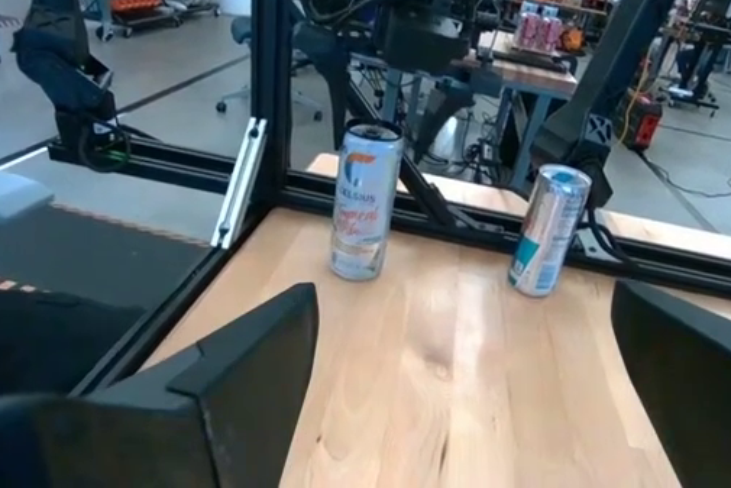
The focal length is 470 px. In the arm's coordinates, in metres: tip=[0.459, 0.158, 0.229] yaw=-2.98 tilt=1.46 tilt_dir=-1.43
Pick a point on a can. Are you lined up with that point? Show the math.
Can: pixel (562, 184)
Spot straight below the gripper: below the image
Error right in the image ~ 0.144 m
Error up in the image ~ 0.339 m
Image right, in the arm's axes = (cos(yaw), sin(yaw)) = (cos(-2.98), sin(-2.98)) = (-0.987, -0.161)
Image up, in the arm's axes = (-sin(yaw), cos(yaw)) = (0.161, -0.987)
Move = error right * image right + error up * image up = 0.144 * (-0.987, -0.161) + 0.339 * (0.161, -0.987) = (-0.088, -0.358) m
Goal = tip + move = (0.459, 0.158) + (-0.088, -0.358) = (0.371, -0.200) m
Distance to move = sqrt((-0.088)**2 + (-0.358)**2) = 0.369 m
Lined up (within 0.02 m)? 0.369 >= 0.02, so no
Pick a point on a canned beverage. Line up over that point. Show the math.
Canned beverage: pixel (372, 139)
Spot straight below the gripper: below the image
Error right in the image ~ -0.042 m
Error up in the image ~ 0.317 m
Image right, in the arm's axes = (cos(yaw), sin(yaw)) = (cos(-2.98), sin(-2.98)) = (-0.987, -0.161)
Image up, in the arm's axes = (-sin(yaw), cos(yaw)) = (0.161, -0.987)
Move = error right * image right + error up * image up = -0.042 * (-0.987, -0.161) + 0.317 * (0.161, -0.987) = (0.092, -0.306) m
Goal = tip + move = (0.459, 0.158) + (0.092, -0.306) = (0.551, -0.148) m
Distance to move = sqrt(0.092**2 + (-0.306)**2) = 0.320 m
Lined up already (within 0.02 m)? 0.320 >= 0.02, so no
